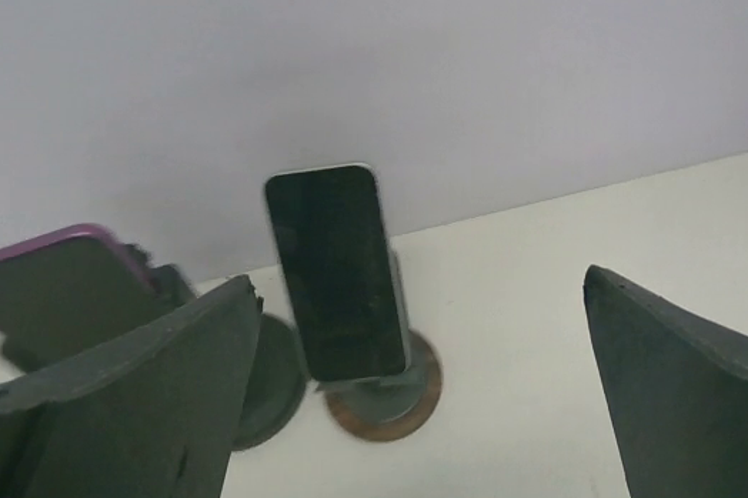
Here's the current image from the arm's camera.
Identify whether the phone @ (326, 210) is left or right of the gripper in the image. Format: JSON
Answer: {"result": "left"}
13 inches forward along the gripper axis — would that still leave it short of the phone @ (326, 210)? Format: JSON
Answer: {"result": false}
